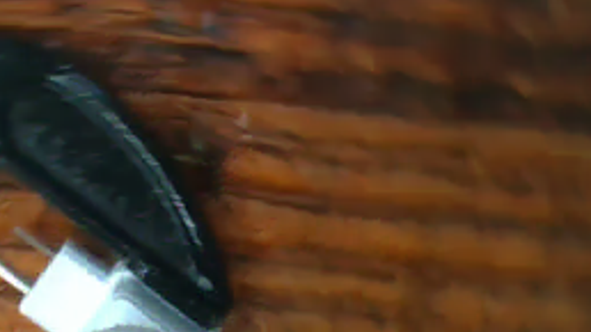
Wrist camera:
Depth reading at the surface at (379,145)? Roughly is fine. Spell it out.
three hundred fifty-three millimetres
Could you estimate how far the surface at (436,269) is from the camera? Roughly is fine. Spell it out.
three hundred sixty-one millimetres
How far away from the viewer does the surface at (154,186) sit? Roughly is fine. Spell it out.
three hundred thirty-one millimetres
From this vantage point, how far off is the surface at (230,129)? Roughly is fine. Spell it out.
three hundred forty-seven millimetres
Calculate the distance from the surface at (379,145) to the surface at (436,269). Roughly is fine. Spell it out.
forty-seven millimetres
